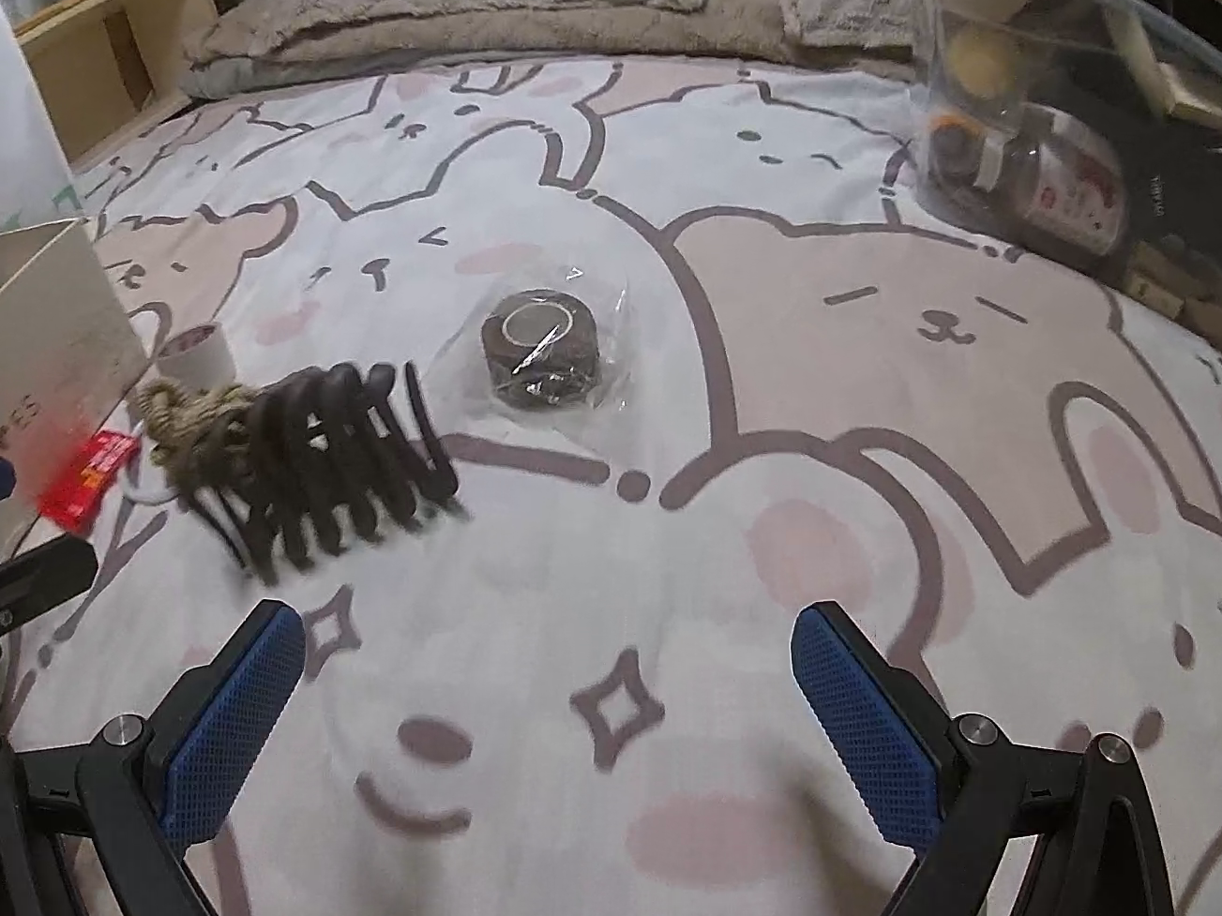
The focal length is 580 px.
A gripper closing on the brown tape roll needs an opening of about 45 millimetres.
A straight line from the red packet @ <74, 499> to the bed sheet @ <548, 773> would be 278 millimetres long.
